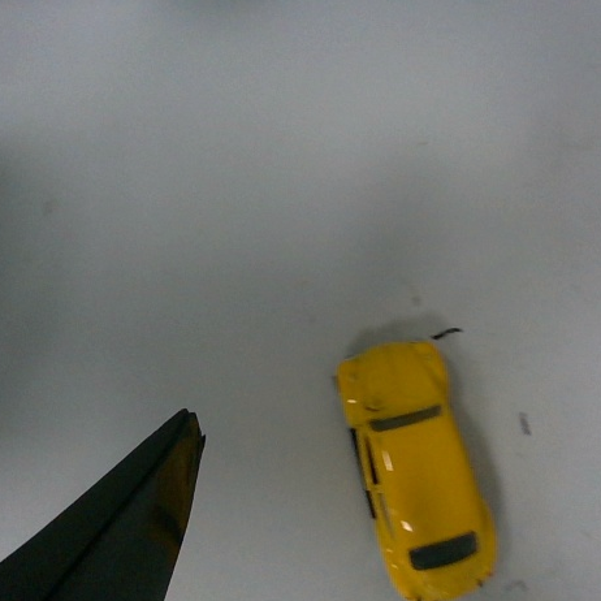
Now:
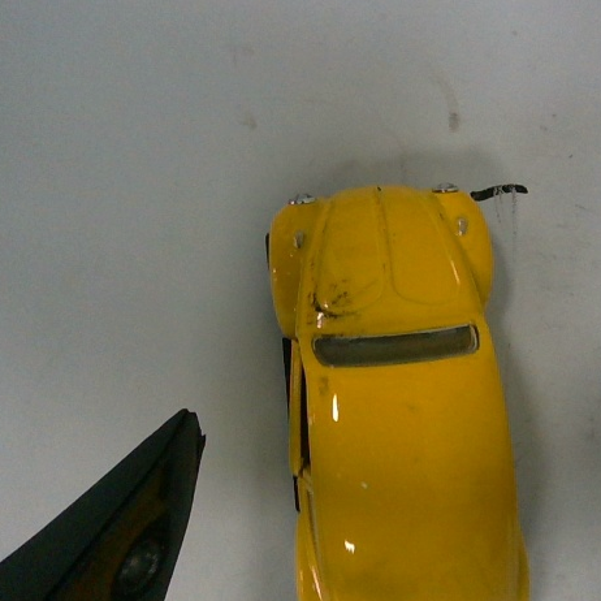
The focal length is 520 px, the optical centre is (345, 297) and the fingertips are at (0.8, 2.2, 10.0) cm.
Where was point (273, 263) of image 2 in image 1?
[341, 390]
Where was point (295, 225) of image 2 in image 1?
[349, 370]
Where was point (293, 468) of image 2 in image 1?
[367, 490]
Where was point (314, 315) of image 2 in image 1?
[366, 412]
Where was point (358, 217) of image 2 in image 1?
[378, 362]
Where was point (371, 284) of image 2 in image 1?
[390, 392]
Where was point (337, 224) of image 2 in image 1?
[369, 366]
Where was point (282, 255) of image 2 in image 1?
[345, 386]
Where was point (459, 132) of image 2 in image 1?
[421, 306]
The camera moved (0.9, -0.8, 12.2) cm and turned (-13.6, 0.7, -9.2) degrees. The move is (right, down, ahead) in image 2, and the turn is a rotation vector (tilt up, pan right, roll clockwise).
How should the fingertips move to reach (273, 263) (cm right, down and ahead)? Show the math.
Match in image 1: (341, 390)
Lens distortion: small
Corrected for the turn = (341, 390) rotated by (13.6, -0.7, 9.2) degrees = (330, 264)
Shift in x = 330 - 273 = 57 px
Pixels from centre = 330 - 345 = -15 px
Depth = (focal length * move right - pixels from centre * move ahead) / shift = (520 * 0.9 - (-15) * 12.2) / 57 = (468 - (-183)) / 57 = 651 / 57 = 11.4 cm
Right of the camera = (x - centre x) * depth / focal length = (273 - 345) * 11.4 / 520 = -1.6 cm
Down from the camera = (y - centre y) * depth / focal length = (263 - 297) * 11.4 / 520 = -0.7 cm
From the fingertips = (right, down, depth) - fingertips = (-1.6, -0.7, 11.4) - (0.8, 2.2, 10.0) = (-2.4, -2.9, 1.4) cm
Would closing now pinch that exact spot? no
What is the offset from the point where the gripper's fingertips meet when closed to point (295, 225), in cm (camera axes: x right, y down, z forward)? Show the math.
Match in image 1: (349, 370)
Lens distortion: small
Corrected for the turn = (349, 370) rotated by (13.6, -0.7, 9.2) degrees = (341, 246)
Shift in x = 341 - 295 = 46 px
Pixels from centre = 341 - 345 = -4 px
Depth = (focal length * move right - pixels from centre * move ahead) / shift = (520 * 0.9 - (-4) * 12.2) / 46 = (468 - (-48.8)) / 46 = 516.8 / 46 = 11.2 cm
Right of the camera = (x - centre x) * depth / focal length = (295 - 345) * 11.2 / 520 = -1.1 cm
Down from the camera = (y - centre y) * depth / focal length = (225 - 297) * 11.2 / 520 = -1.6 cm
From the fingertips = (right, down, depth) - fingertips = (-1.1, -1.6, 11.2) - (0.8, 2.2, 10.0) = (-1.9, -3.8, 1.2) cm
Would closing now pinch that exact spot? no
